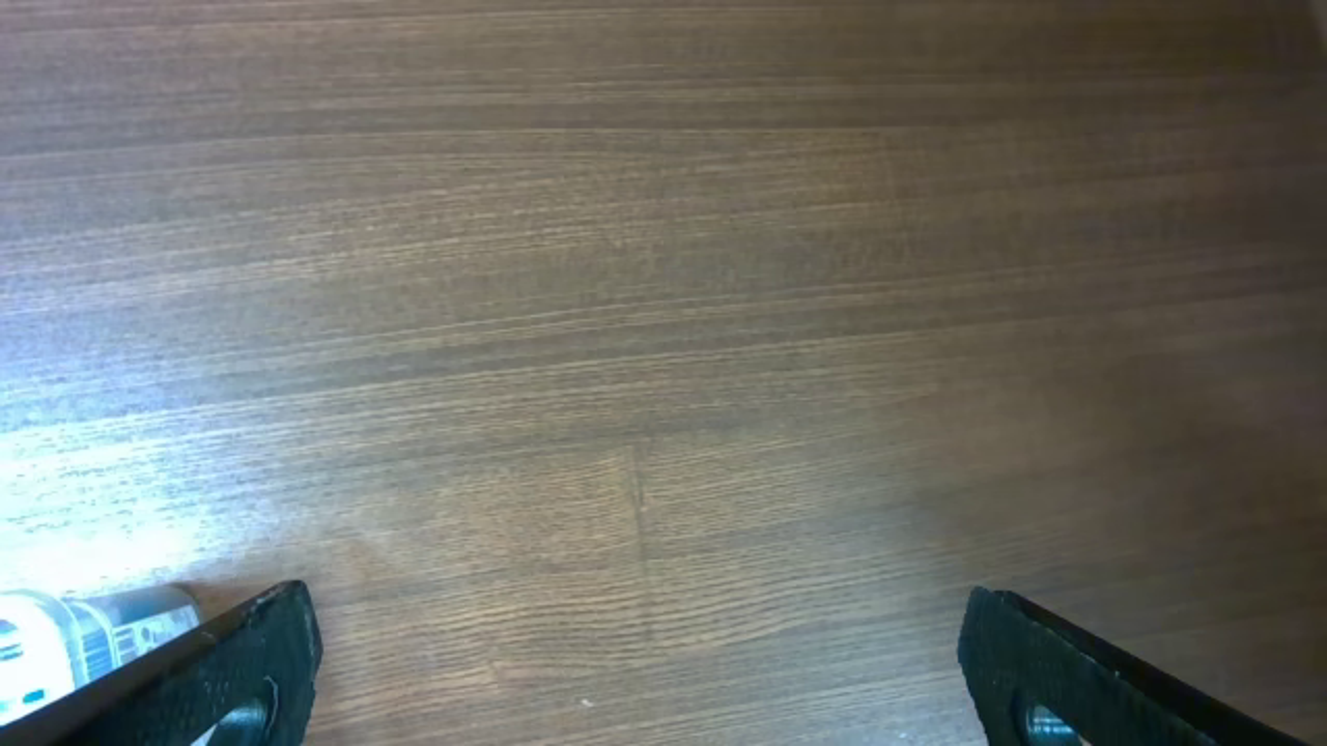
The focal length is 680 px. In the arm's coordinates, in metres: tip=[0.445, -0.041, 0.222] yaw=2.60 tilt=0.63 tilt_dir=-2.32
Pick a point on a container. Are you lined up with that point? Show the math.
Container: pixel (71, 639)
Where the gripper would land if it went straight down: (585, 533)
Gap right in the image ~ -0.178 m
Gap up in the image ~ -0.032 m
Image right, in the arm's axes = (cos(yaw), sin(yaw)) = (cos(2.60), sin(2.60)) = (-0.857, 0.516)
Image up, in the arm's axes = (-sin(yaw), cos(yaw)) = (-0.516, -0.857)
Move = gap right * image right + gap up * image up = -0.178 * (-0.857, 0.516) + (-0.032) * (-0.516, -0.857) = (0.169, -0.064) m
Goal = tip + move = (0.445, -0.041) + (0.169, -0.064) = (0.614, -0.105) m
Distance to move = sqrt(0.169**2 + (-0.064)**2) = 0.181 m
Lined up (within 0.02 m)? 0.181 >= 0.02, so no
